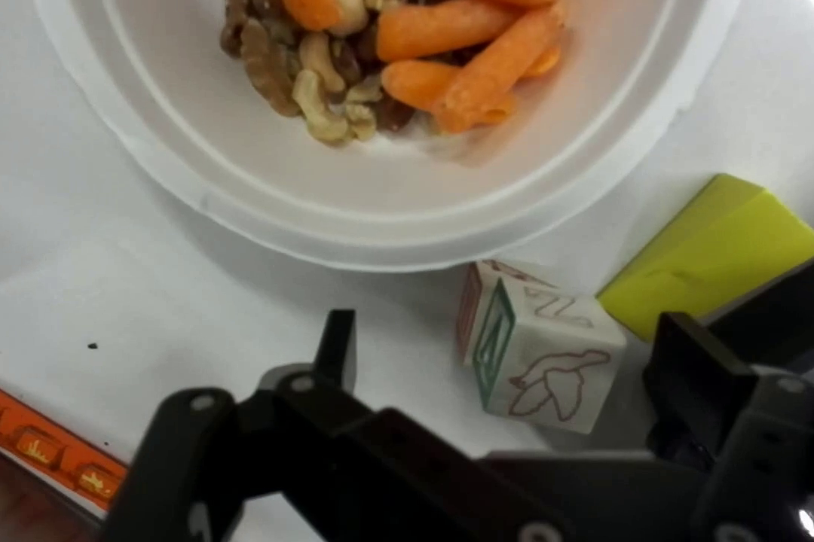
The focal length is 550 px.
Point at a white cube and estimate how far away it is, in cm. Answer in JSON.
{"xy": [553, 368], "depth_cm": 14.2}
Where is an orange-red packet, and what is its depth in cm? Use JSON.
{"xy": [33, 444], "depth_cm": 21.8}
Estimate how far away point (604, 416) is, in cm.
21.9
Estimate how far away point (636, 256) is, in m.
0.193
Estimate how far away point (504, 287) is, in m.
0.155
